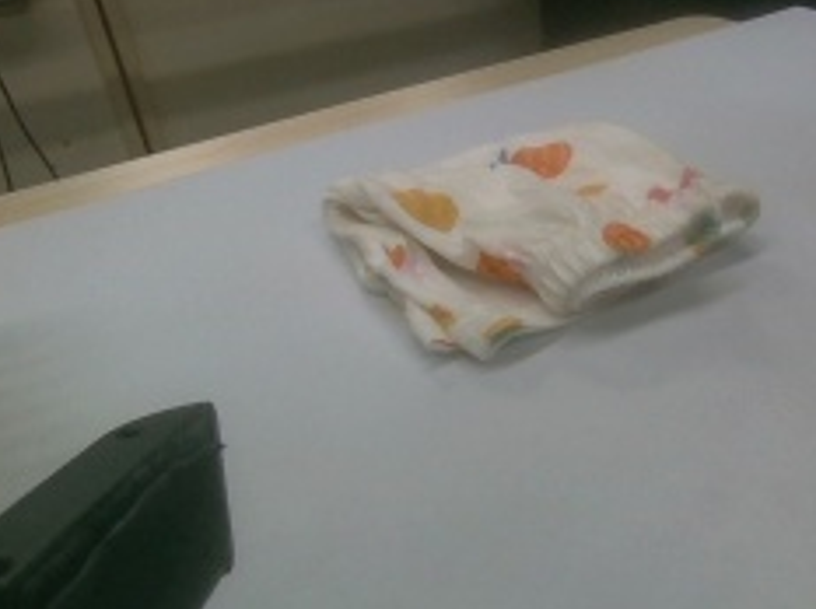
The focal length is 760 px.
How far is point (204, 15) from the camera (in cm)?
133.1
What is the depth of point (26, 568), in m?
0.06
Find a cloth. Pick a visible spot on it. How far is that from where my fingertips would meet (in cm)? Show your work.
Where the fingertips would meet: pixel (559, 435), depth ~ 11.4 cm
Cloth: pixel (506, 236), depth ~ 27.7 cm
Ahead = object depth - fingertip depth = 27.7 - 11.4 = 16.3 cm
Right of the fingertips ~ -0.5 cm
Down from the fingertips ~ -6.2 cm
Distance = sqrt(ahead**2 + right**2 + down**2) = sqrt(16.3**2 + (-0.5)**2 + (-6.2)**2) = 17.4 cm
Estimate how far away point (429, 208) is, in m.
0.30
